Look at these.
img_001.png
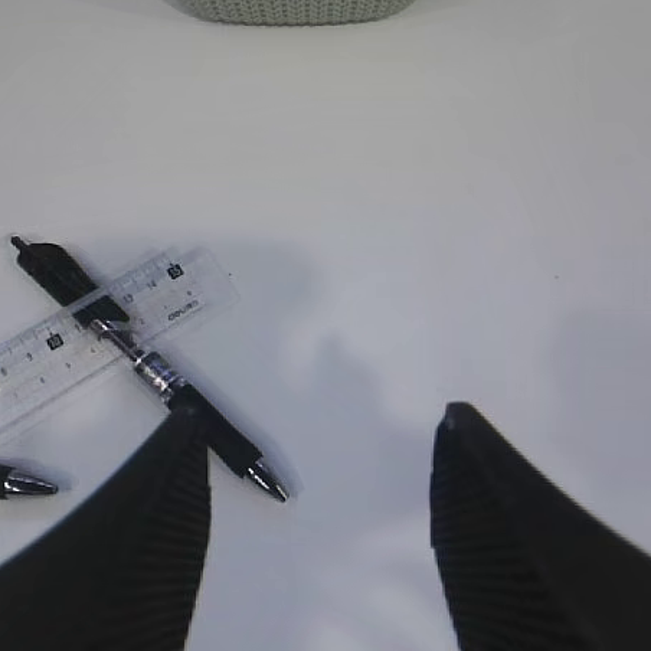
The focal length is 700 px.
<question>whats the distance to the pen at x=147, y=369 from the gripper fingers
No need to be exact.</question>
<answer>0.15 m.</answer>
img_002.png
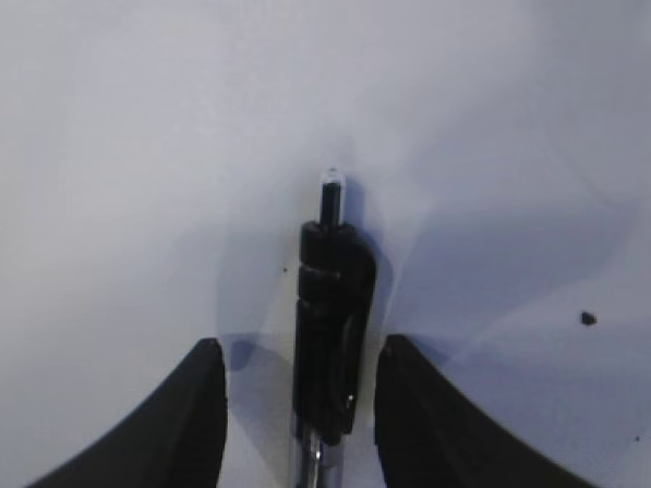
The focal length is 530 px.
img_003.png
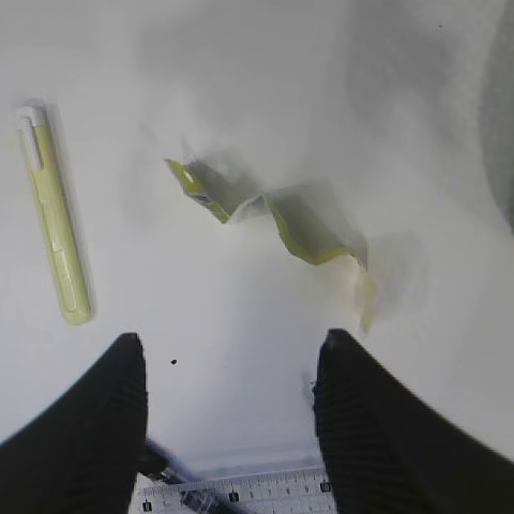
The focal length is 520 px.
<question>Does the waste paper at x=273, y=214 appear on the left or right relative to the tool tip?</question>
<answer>Right.</answer>
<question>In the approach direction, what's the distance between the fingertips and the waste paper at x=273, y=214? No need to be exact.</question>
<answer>0.16 m.</answer>
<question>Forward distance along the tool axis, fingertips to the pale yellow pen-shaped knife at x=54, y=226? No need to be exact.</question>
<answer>0.19 m.</answer>
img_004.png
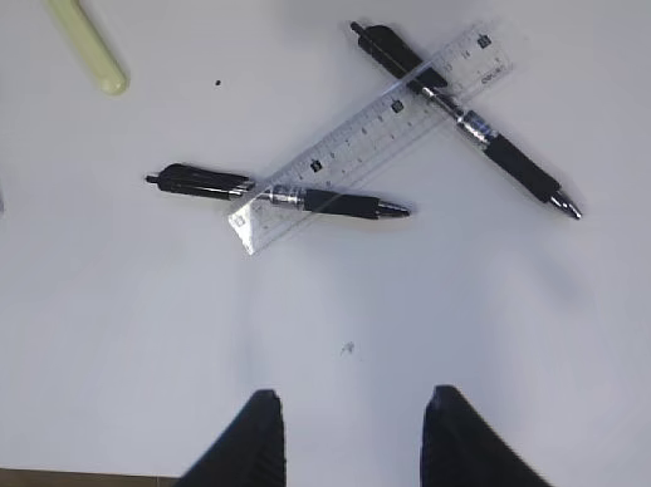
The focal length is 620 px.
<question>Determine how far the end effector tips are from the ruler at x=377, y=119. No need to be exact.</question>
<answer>0.21 m.</answer>
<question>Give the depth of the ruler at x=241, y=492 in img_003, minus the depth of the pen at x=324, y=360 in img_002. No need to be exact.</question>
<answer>0.17 m.</answer>
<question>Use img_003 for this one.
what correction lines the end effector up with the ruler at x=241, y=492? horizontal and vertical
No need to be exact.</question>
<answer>0.01 m right, 0.17 m down.</answer>
